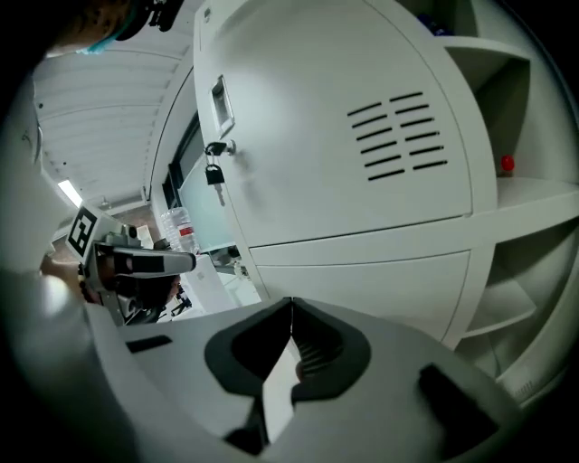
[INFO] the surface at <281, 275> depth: 188 mm
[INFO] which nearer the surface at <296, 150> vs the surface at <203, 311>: the surface at <296, 150>
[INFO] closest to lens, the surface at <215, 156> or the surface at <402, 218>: the surface at <402, 218>
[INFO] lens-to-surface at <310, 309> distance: 88 mm
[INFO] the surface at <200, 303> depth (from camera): 937 mm
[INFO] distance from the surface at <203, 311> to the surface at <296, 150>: 1392 mm
